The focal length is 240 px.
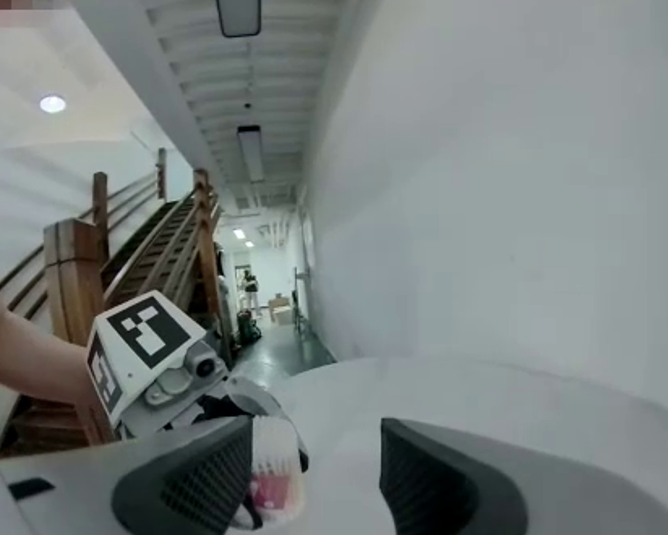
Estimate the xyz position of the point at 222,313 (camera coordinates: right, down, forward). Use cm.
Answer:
(-131.6, 53.6, 268.6)

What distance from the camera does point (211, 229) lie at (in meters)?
2.662

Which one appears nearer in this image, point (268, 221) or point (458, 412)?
point (458, 412)

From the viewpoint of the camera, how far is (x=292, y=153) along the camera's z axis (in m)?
2.999

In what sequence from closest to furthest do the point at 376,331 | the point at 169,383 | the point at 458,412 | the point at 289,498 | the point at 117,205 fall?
the point at 289,498
the point at 169,383
the point at 458,412
the point at 376,331
the point at 117,205

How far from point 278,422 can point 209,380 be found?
72mm

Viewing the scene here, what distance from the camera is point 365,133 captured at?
3.806 feet

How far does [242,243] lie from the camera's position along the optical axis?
3.586 m

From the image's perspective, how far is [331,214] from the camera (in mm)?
1979

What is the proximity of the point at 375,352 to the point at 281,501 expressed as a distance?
1275 millimetres

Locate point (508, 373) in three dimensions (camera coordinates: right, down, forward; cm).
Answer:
(34.6, 19.8, 40.1)

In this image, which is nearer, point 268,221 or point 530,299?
point 530,299

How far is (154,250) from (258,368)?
1733 mm

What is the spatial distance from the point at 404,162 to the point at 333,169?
102.5 cm

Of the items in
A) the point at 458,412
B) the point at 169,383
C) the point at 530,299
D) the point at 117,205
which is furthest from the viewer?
the point at 117,205

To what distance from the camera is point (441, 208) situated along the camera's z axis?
2.296 ft

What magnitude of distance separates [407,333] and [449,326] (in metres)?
0.282

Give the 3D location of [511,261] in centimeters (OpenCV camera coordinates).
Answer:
(38.7, -2.0, 47.9)

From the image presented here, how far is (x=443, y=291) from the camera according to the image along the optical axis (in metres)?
0.723

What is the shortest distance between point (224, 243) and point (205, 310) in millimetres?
1332

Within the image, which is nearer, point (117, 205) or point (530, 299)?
point (530, 299)

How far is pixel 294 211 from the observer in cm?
366.6

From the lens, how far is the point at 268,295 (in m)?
3.677
